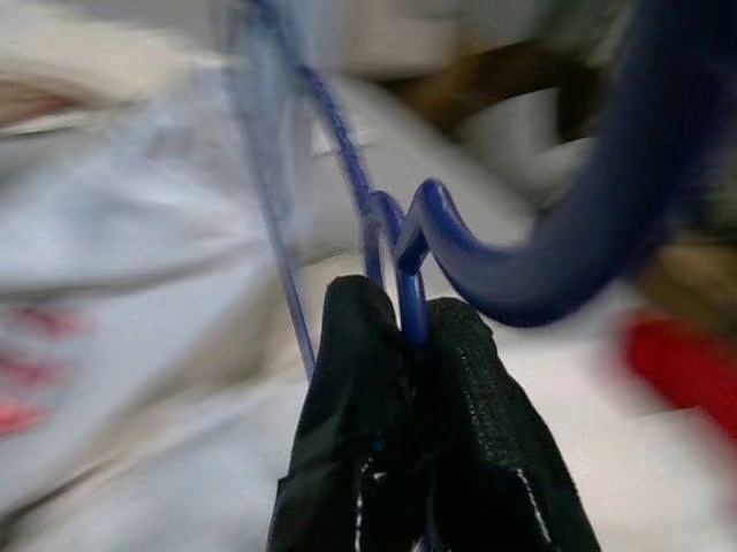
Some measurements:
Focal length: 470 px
Depth reading at the spot at (564, 232)? -> It's about 0.056 metres away.
In this image, is the spot at (162, 407) over 0.09 metres away from the camera? -> yes
Tell me whether the spot at (552, 444) is closer to the camera than the spot at (128, 298). -> yes
For this image, determine the depth of the spot at (251, 299). -> Roughly 0.271 metres from the viewpoint.
